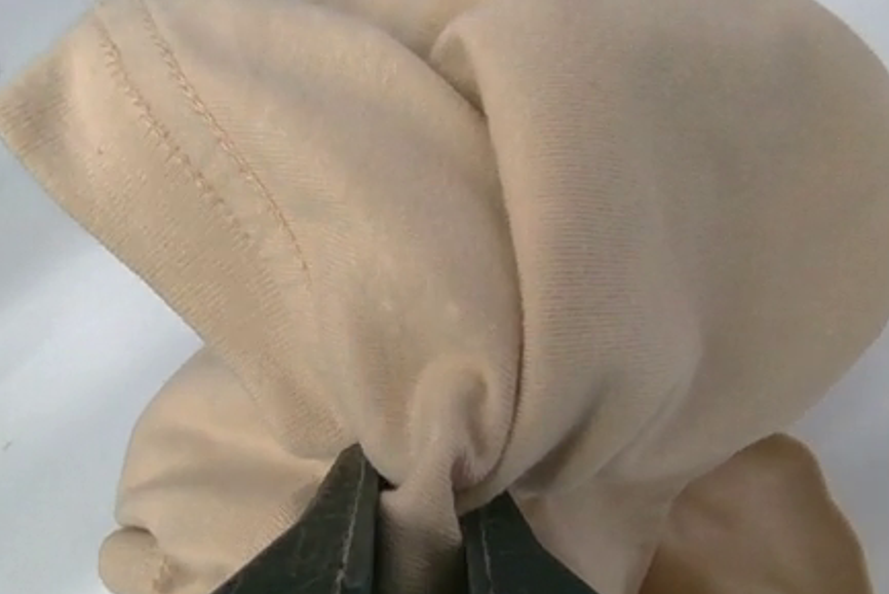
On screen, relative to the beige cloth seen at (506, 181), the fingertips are lower.
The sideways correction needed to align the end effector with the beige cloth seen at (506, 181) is 1.1 cm to the right.
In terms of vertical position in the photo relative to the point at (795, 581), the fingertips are further up.
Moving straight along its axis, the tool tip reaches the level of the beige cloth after 1.4 cm.
